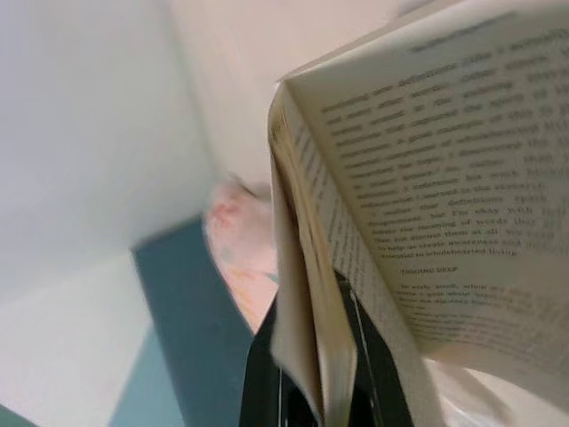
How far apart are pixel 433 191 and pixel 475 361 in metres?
0.101

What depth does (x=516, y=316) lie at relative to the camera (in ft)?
0.482

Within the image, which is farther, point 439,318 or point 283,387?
point 439,318

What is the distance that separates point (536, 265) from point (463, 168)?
0.049 meters

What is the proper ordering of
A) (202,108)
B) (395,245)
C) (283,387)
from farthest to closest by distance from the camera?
(202,108) → (395,245) → (283,387)

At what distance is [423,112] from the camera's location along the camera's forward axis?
108mm

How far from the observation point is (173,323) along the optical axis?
2.890ft

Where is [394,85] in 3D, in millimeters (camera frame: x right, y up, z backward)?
(31, 37, -107)

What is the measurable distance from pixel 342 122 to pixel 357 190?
29 mm

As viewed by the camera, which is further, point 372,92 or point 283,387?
point 372,92

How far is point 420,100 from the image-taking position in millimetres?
106

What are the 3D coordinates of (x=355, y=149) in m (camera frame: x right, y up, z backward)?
(0.023, 0.021, -0.124)

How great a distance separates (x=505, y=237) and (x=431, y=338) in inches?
2.78

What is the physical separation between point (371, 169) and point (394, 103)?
0.025 meters

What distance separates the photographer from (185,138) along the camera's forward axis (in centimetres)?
89.0

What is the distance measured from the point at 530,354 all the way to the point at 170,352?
852 millimetres

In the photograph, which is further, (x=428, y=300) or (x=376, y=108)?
(x=428, y=300)

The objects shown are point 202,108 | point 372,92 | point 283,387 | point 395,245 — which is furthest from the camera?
point 202,108

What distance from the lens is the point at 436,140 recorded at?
0.113 metres

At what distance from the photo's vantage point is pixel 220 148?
78.6cm

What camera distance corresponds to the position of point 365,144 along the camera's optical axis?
4.78 inches

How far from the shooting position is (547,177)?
11.0 cm

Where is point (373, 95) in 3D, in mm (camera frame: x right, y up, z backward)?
(26, 36, -111)
